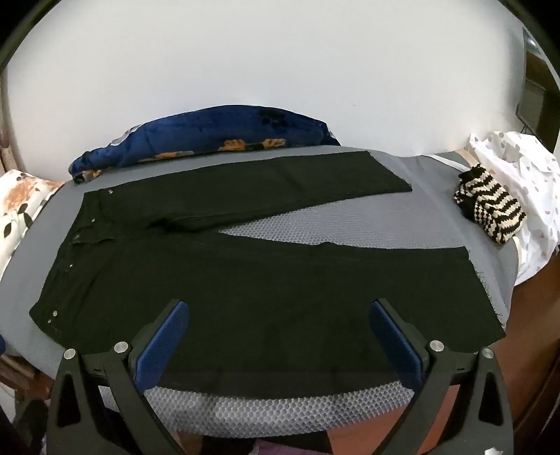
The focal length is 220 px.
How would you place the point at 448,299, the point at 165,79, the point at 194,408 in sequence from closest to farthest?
the point at 194,408 → the point at 448,299 → the point at 165,79

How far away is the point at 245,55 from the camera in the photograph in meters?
0.417

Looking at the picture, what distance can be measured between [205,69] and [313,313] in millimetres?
624

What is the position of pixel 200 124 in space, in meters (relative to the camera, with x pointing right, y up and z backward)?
(-0.200, 0.288, -0.472)

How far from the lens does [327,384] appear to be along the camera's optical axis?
170 mm

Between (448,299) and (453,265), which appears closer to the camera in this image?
(448,299)

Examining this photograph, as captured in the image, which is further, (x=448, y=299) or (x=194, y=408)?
(x=448, y=299)

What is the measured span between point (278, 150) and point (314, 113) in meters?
0.168

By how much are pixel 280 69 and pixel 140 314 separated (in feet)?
2.029

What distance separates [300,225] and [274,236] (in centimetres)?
4.6

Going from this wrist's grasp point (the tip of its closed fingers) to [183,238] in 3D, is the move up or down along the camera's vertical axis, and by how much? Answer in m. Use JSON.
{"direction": "up", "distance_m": 0.034}

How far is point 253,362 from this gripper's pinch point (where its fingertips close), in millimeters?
104

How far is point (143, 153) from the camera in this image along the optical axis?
47.3cm

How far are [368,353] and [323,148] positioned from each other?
0.516 metres

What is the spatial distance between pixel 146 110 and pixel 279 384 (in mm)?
725

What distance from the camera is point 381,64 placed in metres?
0.428

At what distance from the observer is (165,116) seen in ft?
1.656

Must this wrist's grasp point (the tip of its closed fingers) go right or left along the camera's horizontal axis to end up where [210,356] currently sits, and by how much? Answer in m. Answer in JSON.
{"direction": "left", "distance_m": 0.069}

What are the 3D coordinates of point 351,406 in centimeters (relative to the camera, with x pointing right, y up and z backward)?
(7.0, -16.4, -15.4)

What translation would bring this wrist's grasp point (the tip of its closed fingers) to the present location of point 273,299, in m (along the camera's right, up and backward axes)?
(-0.007, -0.032, -0.107)

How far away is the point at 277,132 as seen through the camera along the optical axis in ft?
1.662

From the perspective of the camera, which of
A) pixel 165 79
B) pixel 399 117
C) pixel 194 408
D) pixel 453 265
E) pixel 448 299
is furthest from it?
pixel 399 117

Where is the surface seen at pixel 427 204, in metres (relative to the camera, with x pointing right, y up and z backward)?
(0.336, 0.075, -0.400)

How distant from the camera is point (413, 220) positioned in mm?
356

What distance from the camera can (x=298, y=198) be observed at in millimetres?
373

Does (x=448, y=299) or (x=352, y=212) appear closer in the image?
(x=448, y=299)

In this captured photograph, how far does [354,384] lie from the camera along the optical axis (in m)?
0.168
